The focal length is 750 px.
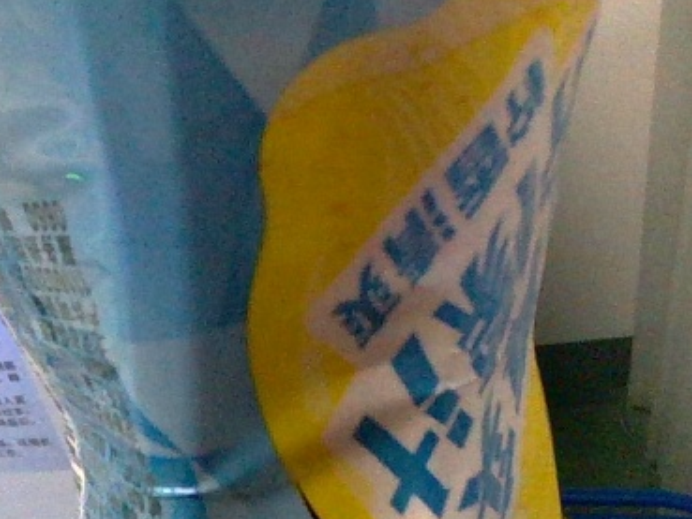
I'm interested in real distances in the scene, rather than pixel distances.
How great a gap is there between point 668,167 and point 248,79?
0.76 meters

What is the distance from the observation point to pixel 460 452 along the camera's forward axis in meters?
0.06

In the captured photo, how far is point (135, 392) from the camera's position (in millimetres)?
54

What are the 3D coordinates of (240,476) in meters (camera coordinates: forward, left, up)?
(0.056, 0.008, -0.017)

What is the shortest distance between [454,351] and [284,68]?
26mm

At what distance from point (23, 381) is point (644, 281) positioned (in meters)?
0.80

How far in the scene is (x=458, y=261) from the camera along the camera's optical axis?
6.0 cm

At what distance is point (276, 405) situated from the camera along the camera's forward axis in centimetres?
5.6

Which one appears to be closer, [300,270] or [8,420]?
[300,270]

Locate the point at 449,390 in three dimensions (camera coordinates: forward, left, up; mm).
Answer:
(61, -8, -11)

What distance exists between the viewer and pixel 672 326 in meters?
0.77

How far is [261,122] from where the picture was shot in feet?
0.17

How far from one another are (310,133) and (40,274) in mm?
23

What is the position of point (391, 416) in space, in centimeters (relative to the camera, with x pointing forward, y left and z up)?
(5.9, -0.3, -1.2)

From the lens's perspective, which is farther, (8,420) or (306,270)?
(8,420)

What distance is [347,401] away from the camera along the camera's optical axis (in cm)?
5.8

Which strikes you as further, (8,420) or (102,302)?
(8,420)

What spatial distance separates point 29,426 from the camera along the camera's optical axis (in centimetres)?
25.4

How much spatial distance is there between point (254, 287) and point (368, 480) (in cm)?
1.8

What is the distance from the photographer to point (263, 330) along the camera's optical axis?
55 mm
